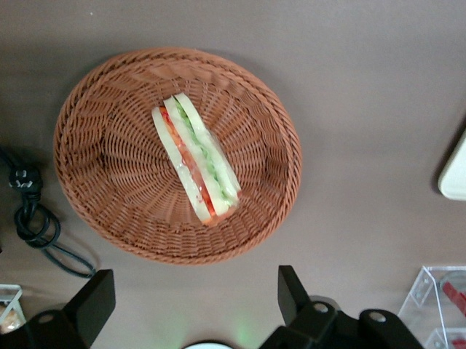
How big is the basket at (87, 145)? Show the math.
Real size ≈ 28.7 cm
Edges: (54, 156), (301, 156)
Size in pixels = 301 - 54 = 247 px
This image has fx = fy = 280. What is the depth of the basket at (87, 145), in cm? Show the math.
Distance from the camera = focal length × real size / size in pixels = 280 × 28.7 / 247 = 32.5 cm
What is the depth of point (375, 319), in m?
0.100
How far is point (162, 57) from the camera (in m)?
0.276
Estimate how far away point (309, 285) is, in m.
0.534
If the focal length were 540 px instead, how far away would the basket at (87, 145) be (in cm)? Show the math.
Distance from the camera = focal length × real size / size in pixels = 540 × 28.7 / 247 = 62.7 cm
